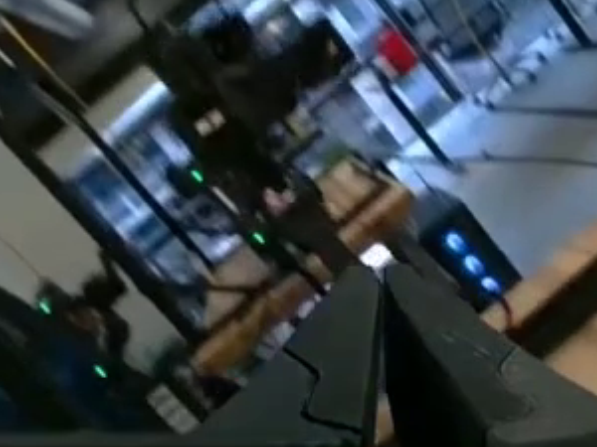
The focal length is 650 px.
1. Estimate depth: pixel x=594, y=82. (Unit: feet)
13.1 ft, roughly.
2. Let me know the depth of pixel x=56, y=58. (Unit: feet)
13.9 ft or so.
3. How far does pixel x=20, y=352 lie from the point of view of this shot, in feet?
The camera is 2.5 ft from pixel x=20, y=352.
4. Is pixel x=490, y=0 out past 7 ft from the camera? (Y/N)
Y
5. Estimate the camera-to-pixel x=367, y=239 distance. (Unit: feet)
Estimated at 6.1 ft.
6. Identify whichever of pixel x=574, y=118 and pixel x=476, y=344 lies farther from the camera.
Pixel x=574, y=118, by depth.
